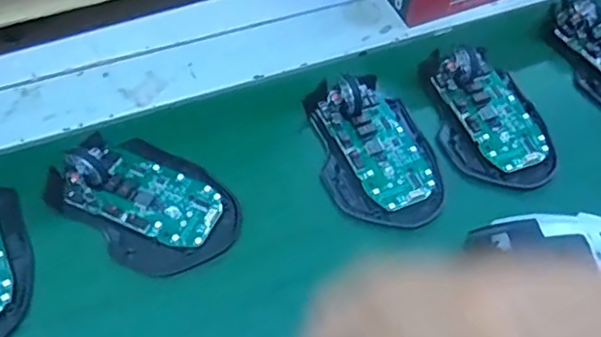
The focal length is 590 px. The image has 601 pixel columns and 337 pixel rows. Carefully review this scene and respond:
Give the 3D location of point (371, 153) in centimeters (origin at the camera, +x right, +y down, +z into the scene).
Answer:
(4.6, -1.0, 38.0)

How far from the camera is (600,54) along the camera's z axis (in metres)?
0.430

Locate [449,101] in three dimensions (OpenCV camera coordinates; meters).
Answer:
(0.103, -0.046, 0.404)

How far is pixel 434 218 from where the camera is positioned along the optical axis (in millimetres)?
361

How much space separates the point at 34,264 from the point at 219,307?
11.1 centimetres

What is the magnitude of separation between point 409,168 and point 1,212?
0.827 ft

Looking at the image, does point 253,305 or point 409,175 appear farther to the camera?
point 409,175

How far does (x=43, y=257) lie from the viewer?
342mm

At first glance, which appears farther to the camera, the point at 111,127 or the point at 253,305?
the point at 111,127

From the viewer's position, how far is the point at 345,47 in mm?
439

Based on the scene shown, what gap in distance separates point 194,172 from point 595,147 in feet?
0.917

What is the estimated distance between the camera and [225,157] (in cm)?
38.7

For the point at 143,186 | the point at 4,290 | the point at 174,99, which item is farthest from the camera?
the point at 174,99

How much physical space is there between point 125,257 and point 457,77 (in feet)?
0.816

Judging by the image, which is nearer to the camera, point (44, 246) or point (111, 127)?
point (44, 246)

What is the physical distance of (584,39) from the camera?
434 millimetres

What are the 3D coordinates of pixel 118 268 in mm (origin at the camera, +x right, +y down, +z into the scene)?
(-105, 58, 340)

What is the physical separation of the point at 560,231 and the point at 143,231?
0.237 metres

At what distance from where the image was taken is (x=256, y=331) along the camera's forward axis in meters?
0.323

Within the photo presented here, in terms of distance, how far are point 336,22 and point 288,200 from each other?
0.162 m

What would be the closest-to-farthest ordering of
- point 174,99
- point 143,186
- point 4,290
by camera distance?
point 4,290 < point 143,186 < point 174,99

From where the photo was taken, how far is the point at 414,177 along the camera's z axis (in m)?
0.372

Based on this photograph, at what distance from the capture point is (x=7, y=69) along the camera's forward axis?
0.416 meters
